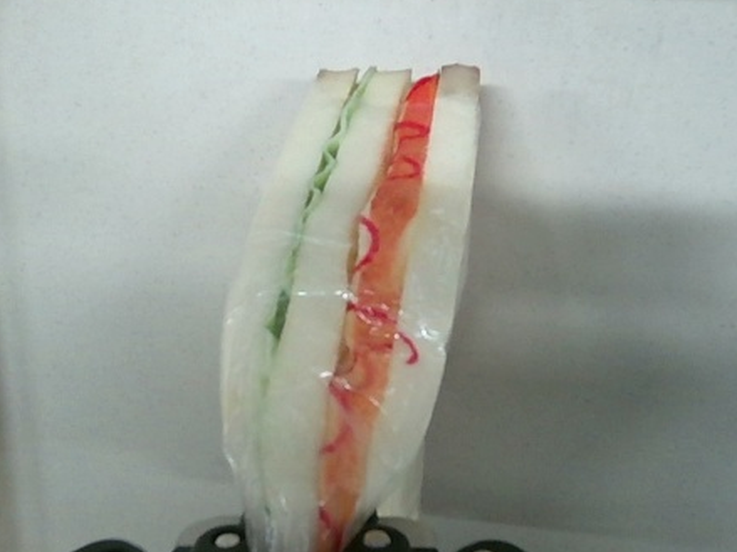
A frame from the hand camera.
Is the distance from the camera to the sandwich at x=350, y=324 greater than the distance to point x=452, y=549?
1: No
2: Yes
1
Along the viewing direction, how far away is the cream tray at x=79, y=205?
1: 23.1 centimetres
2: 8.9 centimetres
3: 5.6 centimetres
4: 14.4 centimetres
1
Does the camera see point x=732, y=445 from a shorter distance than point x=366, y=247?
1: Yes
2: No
2
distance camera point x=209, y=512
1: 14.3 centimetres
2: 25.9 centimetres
2
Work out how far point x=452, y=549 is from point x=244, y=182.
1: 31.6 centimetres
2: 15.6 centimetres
2
